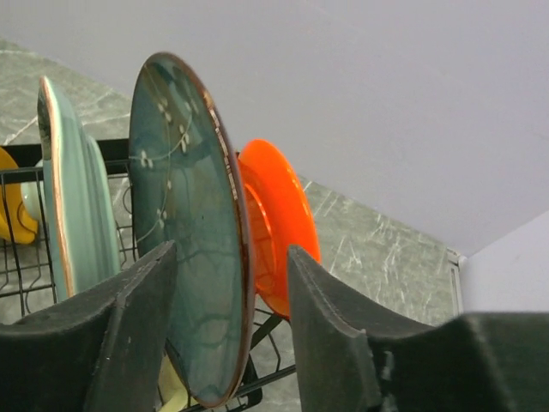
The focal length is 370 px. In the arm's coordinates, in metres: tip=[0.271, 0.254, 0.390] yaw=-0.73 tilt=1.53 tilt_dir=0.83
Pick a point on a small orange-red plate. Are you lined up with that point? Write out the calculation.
Small orange-red plate: pixel (279, 209)
Spot straight below the gripper: (192, 324)
Gap right in the image ≈ 0.047 m
Gap up in the image ≈ 0.072 m
Image right, in the arm's axes = (cos(yaw), sin(yaw)) = (cos(-0.73), sin(-0.73)) = (0.745, -0.667)
Image up, in the arm's axes = (-sin(yaw), cos(yaw)) = (0.667, 0.745)
Move = gap right * image right + gap up * image up = 0.047 * (0.745, -0.667) + 0.072 * (0.667, 0.745) = (0.083, 0.022) m
New position = tip + move = (0.271, 0.254) + (0.083, 0.022) = (0.354, 0.276) m
Length of the move = sqrt(0.083^2 + 0.022^2) = 0.086 m
Lined up (within 0.02 m)? 0.086 >= 0.02, so no
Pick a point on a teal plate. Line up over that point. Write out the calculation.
Teal plate: pixel (77, 199)
Spot straight below the gripper: (192, 324)
Gap right in the image ≈ -0.060 m
Gap up in the image ≈ 0.010 m
Image right, in the arm's axes = (cos(yaw), sin(yaw)) = (cos(-0.73), sin(-0.73)) = (0.745, -0.667)
Image up, in the arm's axes = (-sin(yaw), cos(yaw)) = (0.667, 0.745)
Move = gap right * image right + gap up * image up = -0.060 * (0.745, -0.667) + 0.010 * (0.667, 0.745) = (-0.038, 0.047) m
New position = tip + move = (0.271, 0.254) + (-0.038, 0.047) = (0.233, 0.301) m
Length of the move = sqrt((-0.038)^2 + 0.047^2) = 0.060 m
Lined up already (within 0.02 m)? 0.060 >= 0.02, so no
